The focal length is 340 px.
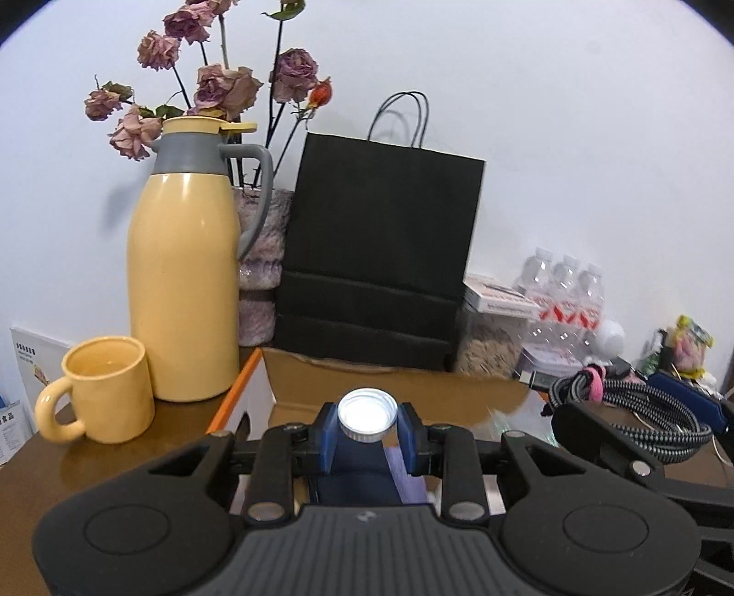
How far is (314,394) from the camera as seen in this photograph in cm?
37.1

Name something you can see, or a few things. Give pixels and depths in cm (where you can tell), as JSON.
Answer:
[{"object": "black paper bag", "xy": [381, 271], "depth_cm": 46.1}, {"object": "open cardboard box", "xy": [395, 390]}, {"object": "yellow thermos jug", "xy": [184, 294], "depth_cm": 30.9}, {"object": "small white-capped bottle", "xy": [367, 415]}]

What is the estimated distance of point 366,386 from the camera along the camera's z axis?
1.215 ft

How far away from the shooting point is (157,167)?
0.910 feet

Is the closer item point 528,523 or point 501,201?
point 528,523

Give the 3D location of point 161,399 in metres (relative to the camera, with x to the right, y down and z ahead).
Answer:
(-0.235, 0.077, 0.332)

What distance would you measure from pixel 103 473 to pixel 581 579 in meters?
0.337

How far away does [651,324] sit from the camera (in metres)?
0.590

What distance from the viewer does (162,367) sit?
320mm

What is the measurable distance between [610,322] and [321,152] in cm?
59.8

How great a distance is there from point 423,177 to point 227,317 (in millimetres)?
304

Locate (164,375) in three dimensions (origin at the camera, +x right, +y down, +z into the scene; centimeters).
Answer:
(-22.2, 4.9, 32.3)

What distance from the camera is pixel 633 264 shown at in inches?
21.54

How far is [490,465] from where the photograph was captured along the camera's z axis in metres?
0.094

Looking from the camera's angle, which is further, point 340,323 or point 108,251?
point 108,251

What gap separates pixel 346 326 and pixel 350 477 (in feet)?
0.881

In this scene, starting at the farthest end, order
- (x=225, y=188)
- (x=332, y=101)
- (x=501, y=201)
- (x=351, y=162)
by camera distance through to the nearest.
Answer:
(x=501, y=201) → (x=332, y=101) → (x=351, y=162) → (x=225, y=188)

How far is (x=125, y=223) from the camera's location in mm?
538
